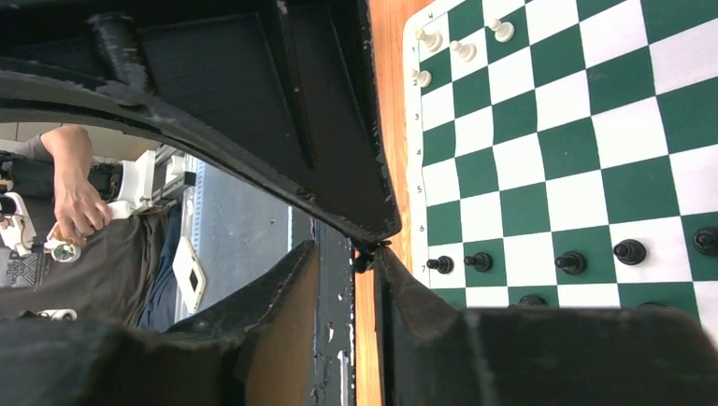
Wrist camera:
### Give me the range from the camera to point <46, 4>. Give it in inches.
About 3.0 in.

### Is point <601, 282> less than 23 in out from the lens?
yes

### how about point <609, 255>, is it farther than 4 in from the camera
yes

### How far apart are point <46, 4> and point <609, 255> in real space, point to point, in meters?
Around 0.290 m, point to point.

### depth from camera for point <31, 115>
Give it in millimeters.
108 mm, roughly.

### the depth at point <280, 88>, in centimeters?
Point <280, 88> sits about 11.2 cm away.

